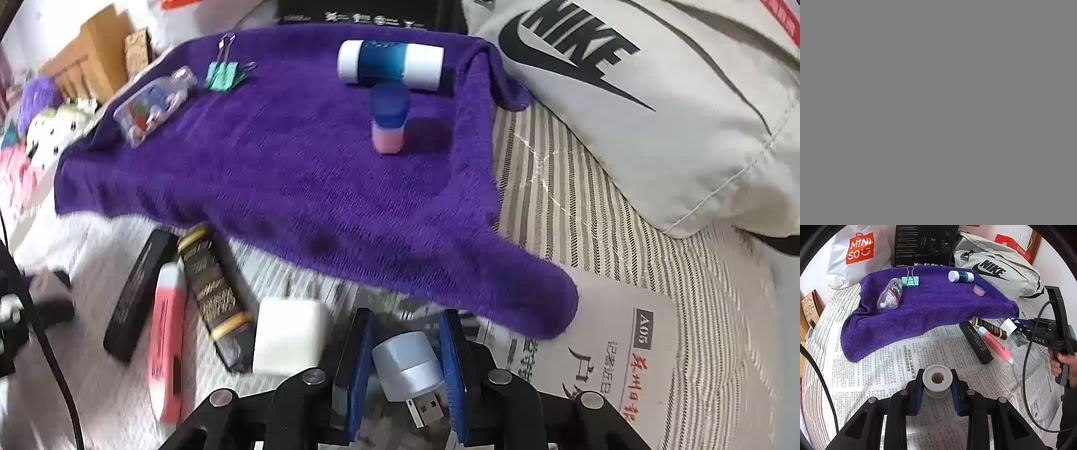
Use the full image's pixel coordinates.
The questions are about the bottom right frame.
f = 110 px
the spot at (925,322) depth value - 14.5 cm.
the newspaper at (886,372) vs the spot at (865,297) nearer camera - The newspaper at (886,372).
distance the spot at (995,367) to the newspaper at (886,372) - 15.3 cm.
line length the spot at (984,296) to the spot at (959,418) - 28.5 cm.
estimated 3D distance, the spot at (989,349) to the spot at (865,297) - 22.2 cm.
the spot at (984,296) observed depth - 25.0 cm.
